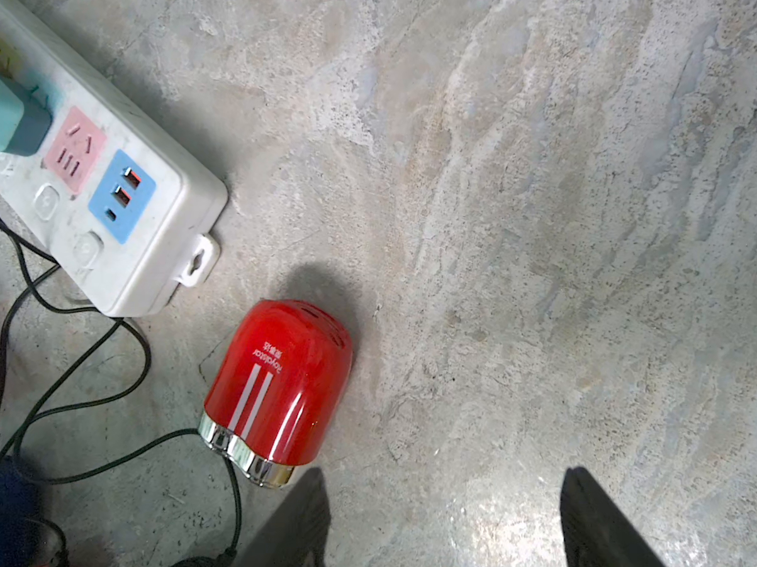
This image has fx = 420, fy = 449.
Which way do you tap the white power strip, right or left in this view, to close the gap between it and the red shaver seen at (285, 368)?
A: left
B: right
B: right
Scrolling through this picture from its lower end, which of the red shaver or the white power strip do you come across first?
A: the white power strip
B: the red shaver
B: the red shaver
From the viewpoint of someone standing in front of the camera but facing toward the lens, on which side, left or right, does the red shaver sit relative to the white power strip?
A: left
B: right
A: left
